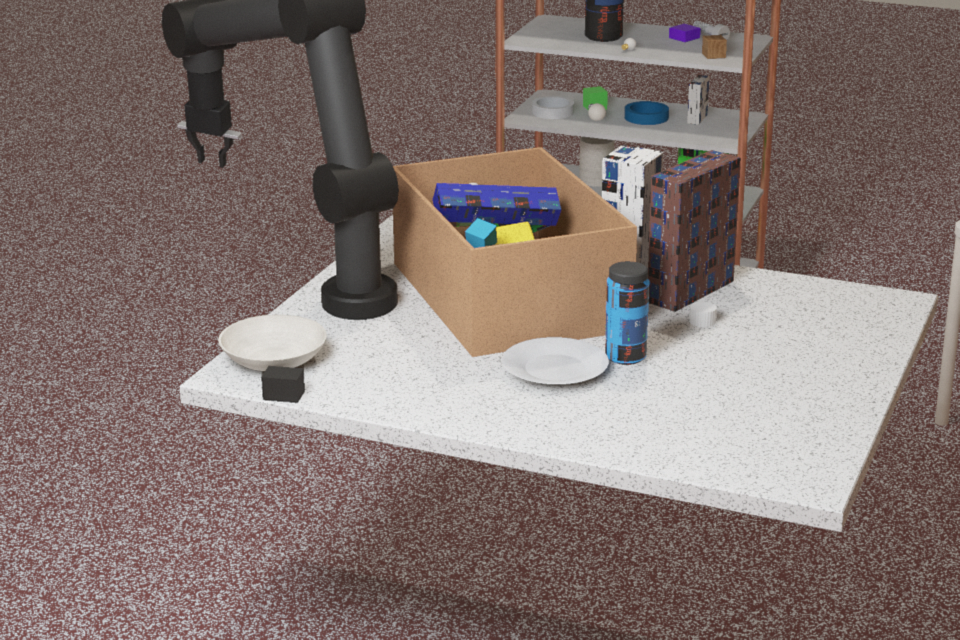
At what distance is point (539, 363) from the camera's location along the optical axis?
8.567 feet

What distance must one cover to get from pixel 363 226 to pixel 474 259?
0.23m

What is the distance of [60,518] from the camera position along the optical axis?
3514 mm

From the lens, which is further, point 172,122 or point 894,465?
point 172,122

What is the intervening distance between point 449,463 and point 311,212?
1.49 metres

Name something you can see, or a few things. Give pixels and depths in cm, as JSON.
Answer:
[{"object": "box", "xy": [497, 203], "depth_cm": 279.7}, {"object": "cube", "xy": [481, 234], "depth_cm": 270.1}]

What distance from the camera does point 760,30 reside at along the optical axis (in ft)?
21.91

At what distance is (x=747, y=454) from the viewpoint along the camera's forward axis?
2369 millimetres

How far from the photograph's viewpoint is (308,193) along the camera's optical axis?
5144 millimetres

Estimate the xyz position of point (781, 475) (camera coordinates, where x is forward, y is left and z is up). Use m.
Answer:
(2.318, -0.389, -0.201)

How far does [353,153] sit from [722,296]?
0.63m

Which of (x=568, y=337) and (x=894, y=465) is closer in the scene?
(x=568, y=337)

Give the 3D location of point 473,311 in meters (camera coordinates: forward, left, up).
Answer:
(2.610, 0.009, 0.012)

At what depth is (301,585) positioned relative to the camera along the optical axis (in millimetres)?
3293

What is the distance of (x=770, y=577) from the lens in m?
3.31

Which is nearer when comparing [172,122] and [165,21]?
[165,21]

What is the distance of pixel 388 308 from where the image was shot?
2774mm

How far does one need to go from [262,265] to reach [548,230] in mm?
1814
